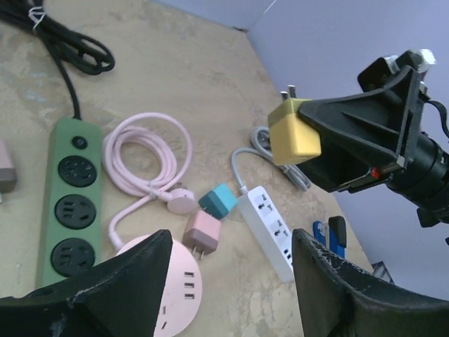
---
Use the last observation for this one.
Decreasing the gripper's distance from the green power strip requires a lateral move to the left.
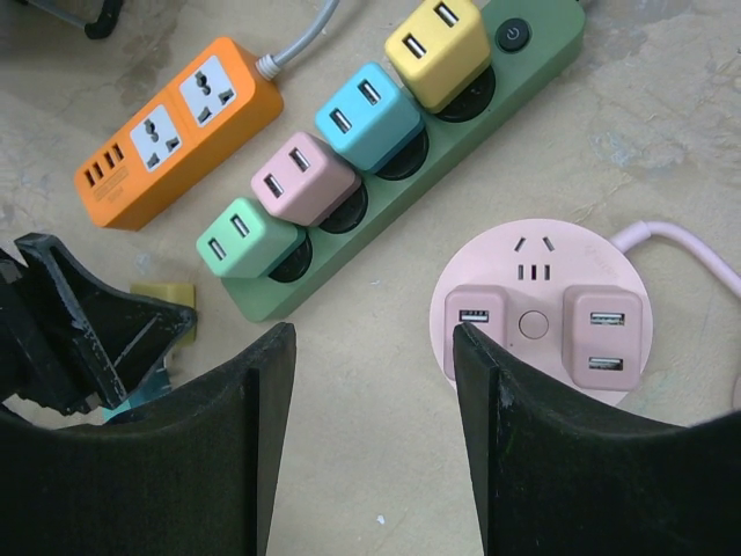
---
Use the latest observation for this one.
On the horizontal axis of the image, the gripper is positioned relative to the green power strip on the left.
